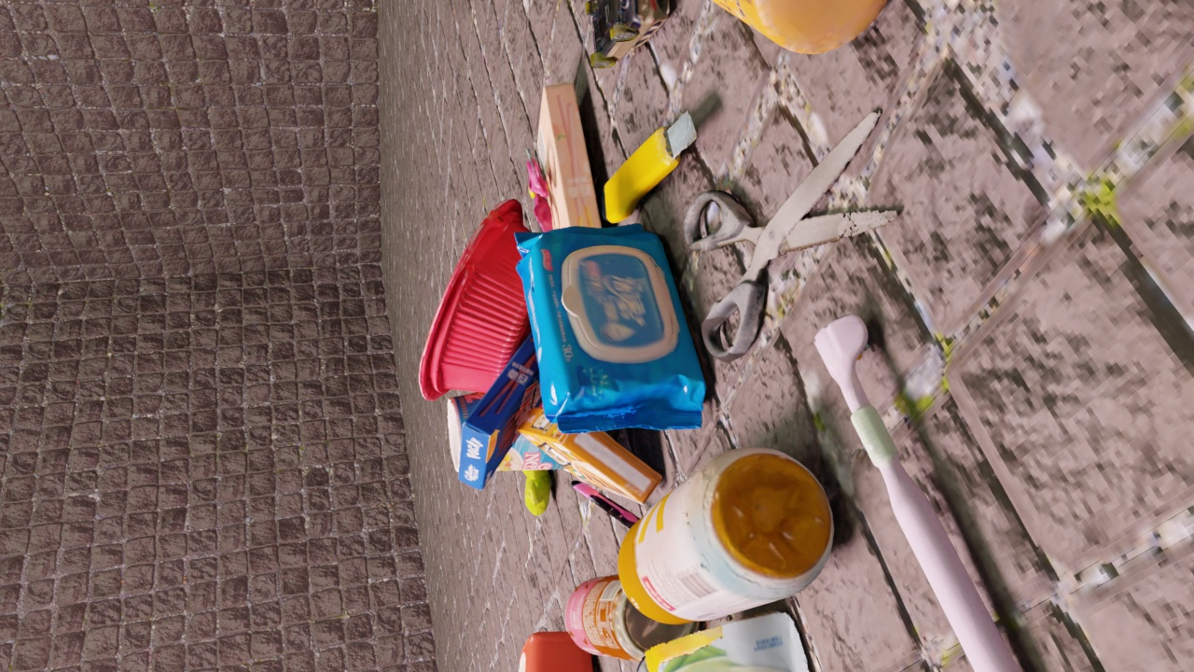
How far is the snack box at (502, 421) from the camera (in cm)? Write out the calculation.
Edge pixels: (536, 360), (459, 479)
True span ≈ 12.0 cm
Span in the image = √((536 - 459)² + (479 - 360)²) = 142 px
Focal length ≈ 860 px
Distance from the camera = focal length × true span / span in the image = 860 × 12.0 / 142 = 72.7 cm
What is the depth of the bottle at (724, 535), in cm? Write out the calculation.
Edge pixels: (622, 540), (833, 540)
True span ≈ 11.0 cm
Span in the image = 833 - 622 = 211 px
Distance from the camera = focal length × true span / span in the image = 860 × 11.0 / 211 = 44.8 cm
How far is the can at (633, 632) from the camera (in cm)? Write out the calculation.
Edge pixels: (581, 583), (674, 639)
True span ≈ 7.6 cm
Span in the image = √((674 - 581)² + (639 - 583)²) = 109 px
Distance from the camera = focal length × true span / span in the image = 860 × 7.6 / 109 = 60.0 cm
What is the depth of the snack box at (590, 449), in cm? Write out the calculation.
Edge pixels: (528, 415), (650, 496)
True span ≈ 11.0 cm
Span in the image = √((650 - 528)² + (496 - 415)²) = 146 px
Distance from the camera = focal length × true span / span in the image = 860 × 11.0 / 146 = 64.8 cm
